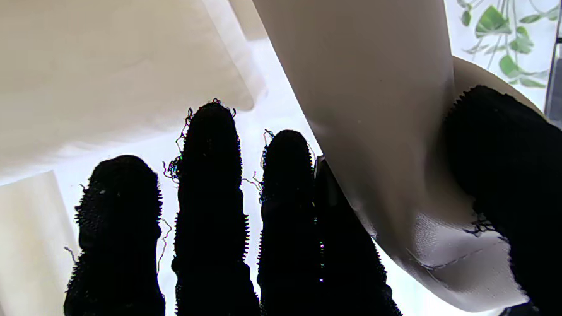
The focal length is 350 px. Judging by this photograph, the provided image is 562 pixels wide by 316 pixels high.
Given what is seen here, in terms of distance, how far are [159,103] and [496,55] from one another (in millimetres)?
878

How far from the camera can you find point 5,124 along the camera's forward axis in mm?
361

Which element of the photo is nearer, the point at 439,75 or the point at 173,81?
the point at 439,75

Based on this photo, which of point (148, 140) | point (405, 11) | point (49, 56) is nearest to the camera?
point (405, 11)

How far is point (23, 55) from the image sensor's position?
1.181ft

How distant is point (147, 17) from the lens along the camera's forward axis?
0.411 metres

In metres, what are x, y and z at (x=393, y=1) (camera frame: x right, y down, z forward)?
(0.027, -0.037, 0.078)

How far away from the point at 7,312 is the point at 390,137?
485mm

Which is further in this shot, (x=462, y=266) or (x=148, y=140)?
(x=148, y=140)

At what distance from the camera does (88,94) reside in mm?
392

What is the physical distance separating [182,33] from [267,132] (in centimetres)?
18.3

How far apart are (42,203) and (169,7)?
27.1cm

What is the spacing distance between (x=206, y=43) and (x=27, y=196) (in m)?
0.271

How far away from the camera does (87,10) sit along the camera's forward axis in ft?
1.252

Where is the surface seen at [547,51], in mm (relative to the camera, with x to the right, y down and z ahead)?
(726, -291, 899)

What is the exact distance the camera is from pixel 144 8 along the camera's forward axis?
40.9cm

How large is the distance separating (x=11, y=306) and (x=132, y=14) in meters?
0.357

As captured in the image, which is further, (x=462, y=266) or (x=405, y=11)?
(x=462, y=266)

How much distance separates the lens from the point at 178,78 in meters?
0.436

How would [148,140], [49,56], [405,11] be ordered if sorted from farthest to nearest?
[148,140]
[49,56]
[405,11]

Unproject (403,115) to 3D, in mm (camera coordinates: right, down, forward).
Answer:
(31, -11, 87)

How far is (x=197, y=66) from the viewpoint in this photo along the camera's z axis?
445 mm

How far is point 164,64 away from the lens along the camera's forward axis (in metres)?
0.425
